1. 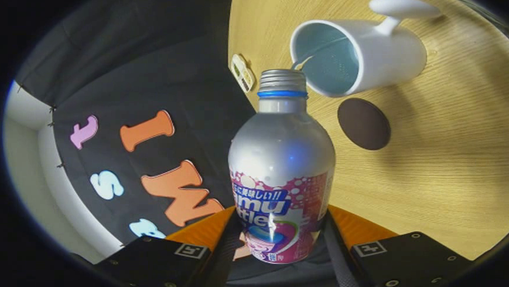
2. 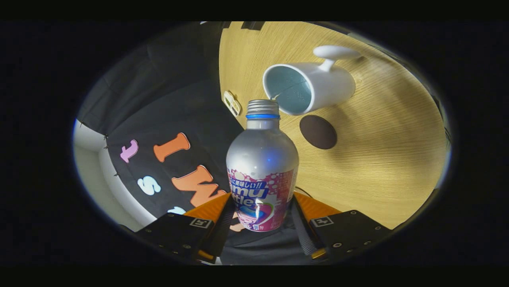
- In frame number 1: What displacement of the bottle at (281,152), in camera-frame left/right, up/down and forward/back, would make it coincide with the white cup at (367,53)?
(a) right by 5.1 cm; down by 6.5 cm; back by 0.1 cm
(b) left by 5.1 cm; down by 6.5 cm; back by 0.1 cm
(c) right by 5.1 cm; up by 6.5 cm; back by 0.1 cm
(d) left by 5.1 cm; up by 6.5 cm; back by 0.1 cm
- c
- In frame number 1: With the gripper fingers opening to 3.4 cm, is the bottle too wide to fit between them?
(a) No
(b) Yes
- b
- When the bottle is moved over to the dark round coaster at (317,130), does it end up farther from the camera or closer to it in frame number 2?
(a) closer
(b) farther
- b
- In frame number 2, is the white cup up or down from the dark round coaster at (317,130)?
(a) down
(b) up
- b
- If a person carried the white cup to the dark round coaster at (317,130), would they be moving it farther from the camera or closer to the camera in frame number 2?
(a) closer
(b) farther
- b
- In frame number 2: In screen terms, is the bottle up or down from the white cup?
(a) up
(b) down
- b
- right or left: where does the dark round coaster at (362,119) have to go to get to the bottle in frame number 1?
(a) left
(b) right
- a
